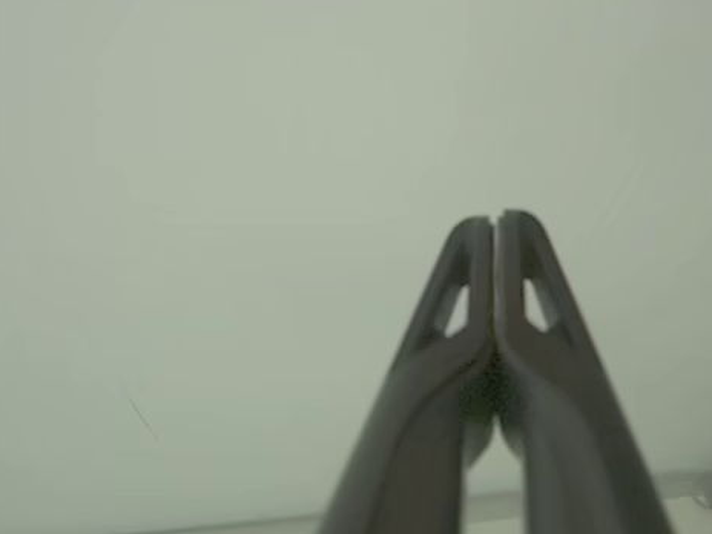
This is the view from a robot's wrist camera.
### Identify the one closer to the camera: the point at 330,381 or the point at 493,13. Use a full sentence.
Looking at the point at 330,381 and the point at 493,13, what sits nearer the lens is the point at 493,13.

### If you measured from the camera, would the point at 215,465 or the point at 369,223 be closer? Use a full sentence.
Between the point at 215,465 and the point at 369,223, the one that comes first in depth is the point at 369,223.

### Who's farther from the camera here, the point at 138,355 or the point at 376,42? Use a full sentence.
Between the point at 376,42 and the point at 138,355, the one that lies farther from the camera is the point at 138,355.

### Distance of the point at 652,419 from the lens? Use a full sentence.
The camera sees the point at 652,419 at a depth of 0.822 m.

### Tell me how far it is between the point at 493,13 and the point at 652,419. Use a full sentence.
The segment joining the point at 493,13 and the point at 652,419 has a length of 0.511 m.

